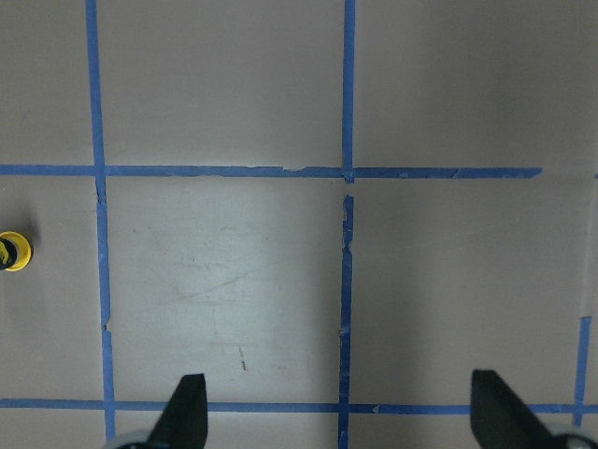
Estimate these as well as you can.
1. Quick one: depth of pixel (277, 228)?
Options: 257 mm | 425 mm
425 mm
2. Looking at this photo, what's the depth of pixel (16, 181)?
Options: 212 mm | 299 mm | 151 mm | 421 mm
421 mm
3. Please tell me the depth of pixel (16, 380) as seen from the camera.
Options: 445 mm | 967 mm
445 mm
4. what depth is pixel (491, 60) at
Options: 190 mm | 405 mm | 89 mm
405 mm
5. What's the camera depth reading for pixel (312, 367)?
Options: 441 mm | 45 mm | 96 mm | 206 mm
441 mm
